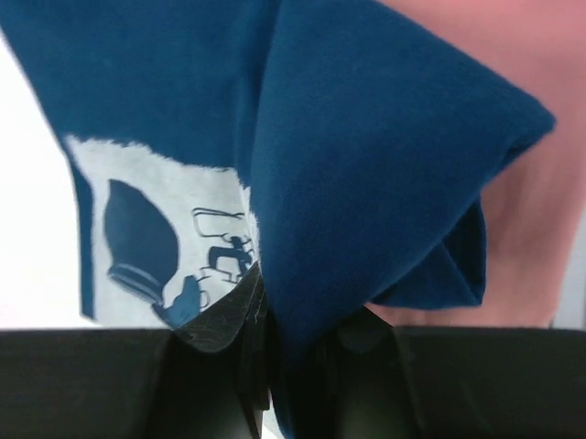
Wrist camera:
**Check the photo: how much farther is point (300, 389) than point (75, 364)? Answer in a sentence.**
Depth-wise, point (300, 389) exceeds point (75, 364) by 5.5 centimeters.

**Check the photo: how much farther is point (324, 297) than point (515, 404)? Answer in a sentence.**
Depth-wise, point (324, 297) exceeds point (515, 404) by 5.6 centimeters.

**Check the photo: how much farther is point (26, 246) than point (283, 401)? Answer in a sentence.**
Depth-wise, point (26, 246) exceeds point (283, 401) by 25.5 centimeters.

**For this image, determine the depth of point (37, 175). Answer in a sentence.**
The z-distance from the camera to point (37, 175) is 30.7 centimeters.

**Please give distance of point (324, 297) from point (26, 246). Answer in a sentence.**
The distance from point (324, 297) to point (26, 246) is 36.9 centimeters.

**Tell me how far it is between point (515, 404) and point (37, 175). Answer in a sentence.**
The distance from point (515, 404) to point (37, 175) is 36.8 centimeters.

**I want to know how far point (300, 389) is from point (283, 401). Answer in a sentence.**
Point (300, 389) and point (283, 401) sit about 0.7 centimeters from each other.

